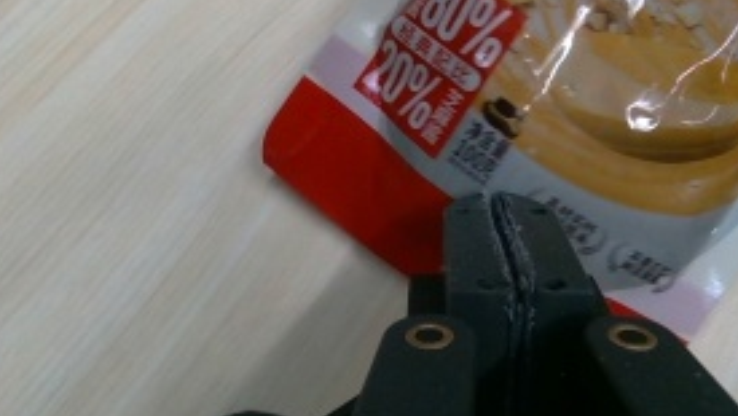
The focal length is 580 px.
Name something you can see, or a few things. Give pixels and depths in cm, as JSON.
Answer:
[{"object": "printed pouch", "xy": [626, 60], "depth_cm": 11.1}]

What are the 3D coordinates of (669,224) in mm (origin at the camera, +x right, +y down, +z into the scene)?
(62, 3, 113)

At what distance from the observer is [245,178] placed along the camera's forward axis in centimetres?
12.8

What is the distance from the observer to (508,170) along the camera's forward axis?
3.98 inches

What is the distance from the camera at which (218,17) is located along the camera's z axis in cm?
13.9

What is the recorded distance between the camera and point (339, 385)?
11.6cm

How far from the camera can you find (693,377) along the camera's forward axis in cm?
5.9

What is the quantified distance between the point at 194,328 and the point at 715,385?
0.306 ft

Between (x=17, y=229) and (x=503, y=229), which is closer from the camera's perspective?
(x=503, y=229)

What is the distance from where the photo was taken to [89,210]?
0.410 ft

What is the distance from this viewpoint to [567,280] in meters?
0.07

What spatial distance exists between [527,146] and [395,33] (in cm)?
3.8

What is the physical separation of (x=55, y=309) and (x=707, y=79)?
13.6 centimetres

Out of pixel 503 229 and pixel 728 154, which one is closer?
pixel 503 229

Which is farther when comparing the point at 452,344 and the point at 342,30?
the point at 342,30

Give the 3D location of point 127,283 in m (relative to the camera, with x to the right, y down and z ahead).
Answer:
(-0.047, 0.015, 0.121)

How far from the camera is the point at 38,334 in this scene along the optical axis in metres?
0.12
